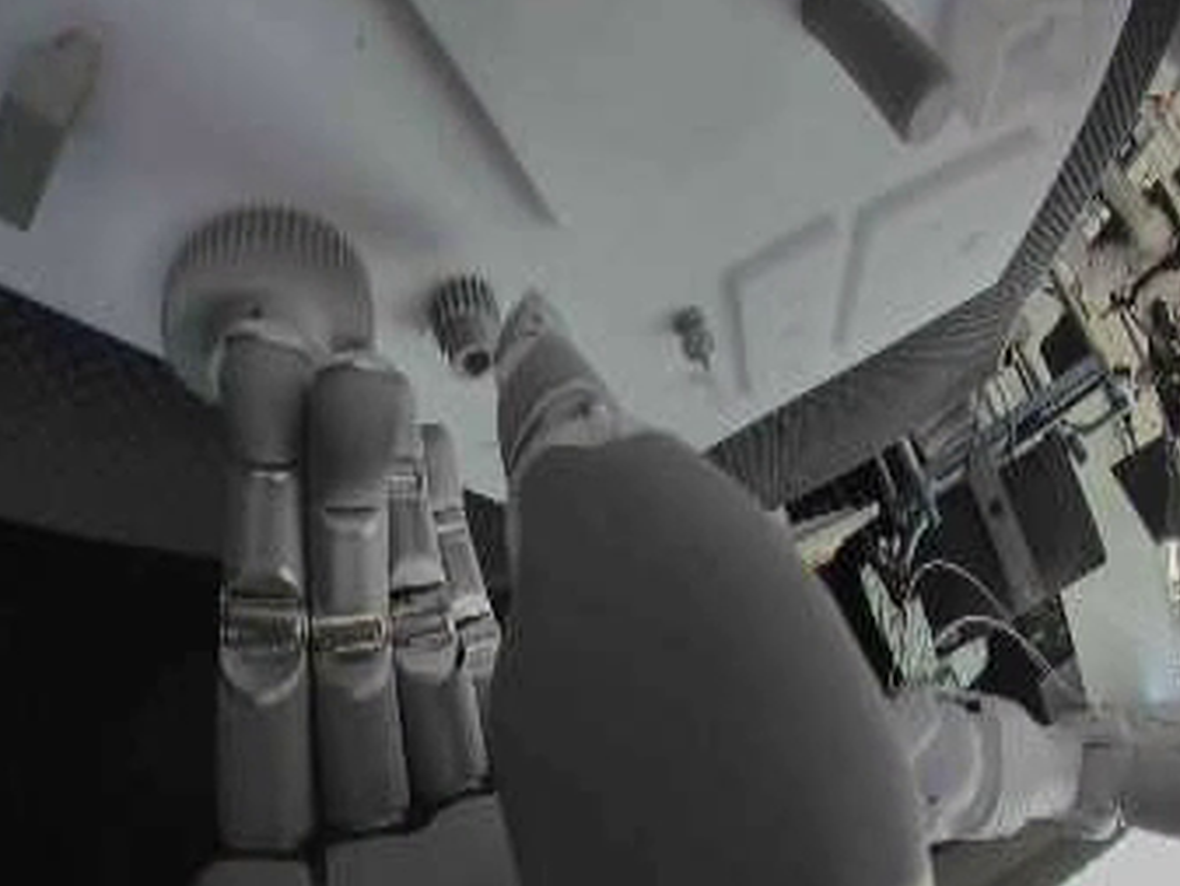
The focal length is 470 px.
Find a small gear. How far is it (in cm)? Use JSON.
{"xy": [463, 309], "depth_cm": 13.5}
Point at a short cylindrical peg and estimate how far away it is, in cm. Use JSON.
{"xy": [873, 43], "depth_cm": 6.1}
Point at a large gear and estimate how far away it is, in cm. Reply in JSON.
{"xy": [271, 285], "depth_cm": 9.7}
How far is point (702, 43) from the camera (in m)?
0.084
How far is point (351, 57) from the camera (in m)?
0.073
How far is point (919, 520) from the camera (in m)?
1.011
